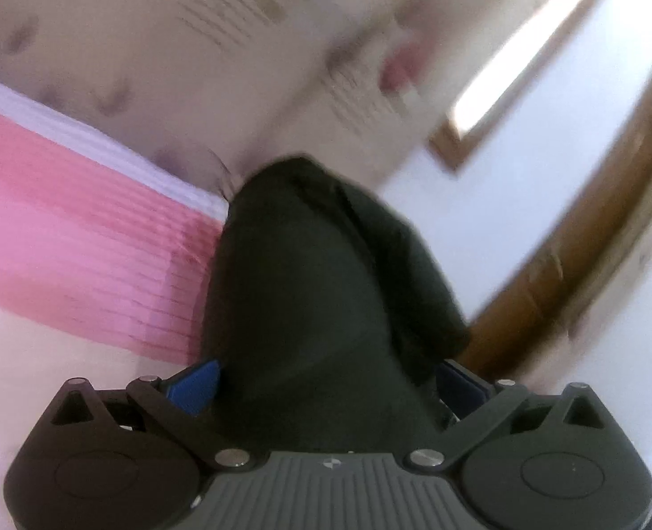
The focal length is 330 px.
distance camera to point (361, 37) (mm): 451
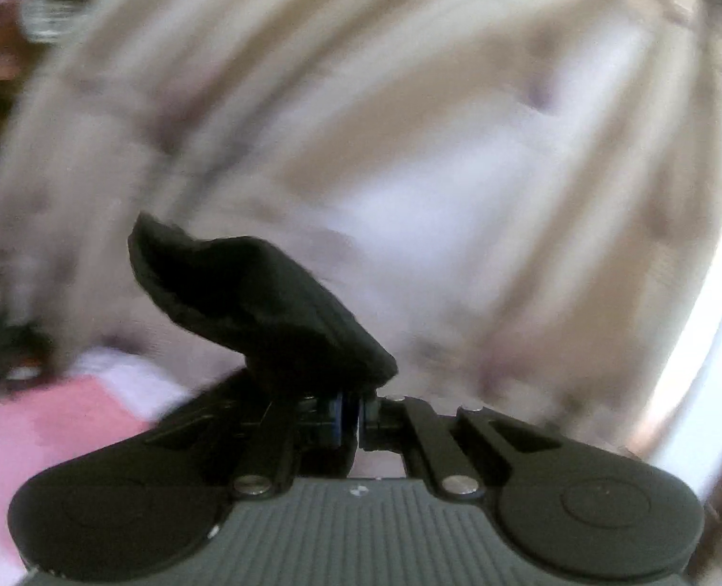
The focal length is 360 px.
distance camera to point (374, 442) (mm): 98
